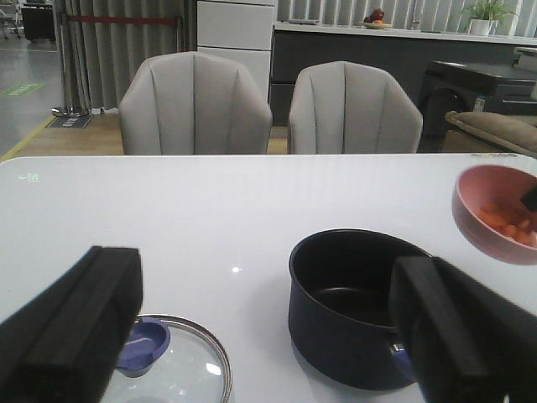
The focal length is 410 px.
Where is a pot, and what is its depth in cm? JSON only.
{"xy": [341, 329], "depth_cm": 37.2}
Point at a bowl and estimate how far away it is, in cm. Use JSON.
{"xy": [483, 185], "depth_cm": 48.5}
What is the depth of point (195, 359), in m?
0.419
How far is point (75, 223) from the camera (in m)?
0.646
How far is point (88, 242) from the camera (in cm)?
60.2
